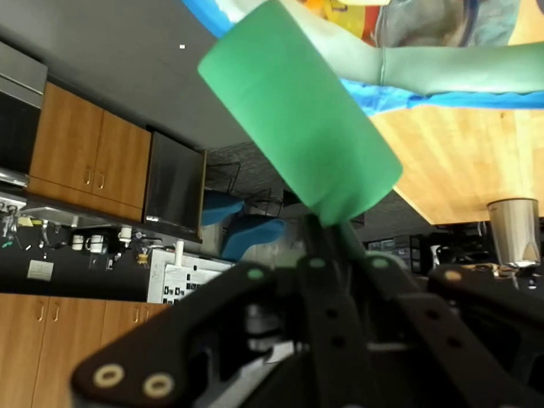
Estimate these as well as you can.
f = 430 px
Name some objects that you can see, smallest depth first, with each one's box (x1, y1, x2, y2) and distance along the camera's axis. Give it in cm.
- metal cup: [487, 199, 541, 268]; 112.3 cm
- wooden cabinet: [28, 83, 151, 221]; 225.3 cm
- wooden cabinet: [32, 297, 106, 408]; 233.3 cm
- white paper sign: [27, 260, 54, 282]; 249.0 cm
- blue chair: [201, 190, 244, 226]; 288.2 cm
- blue chair: [220, 214, 286, 262]; 295.0 cm

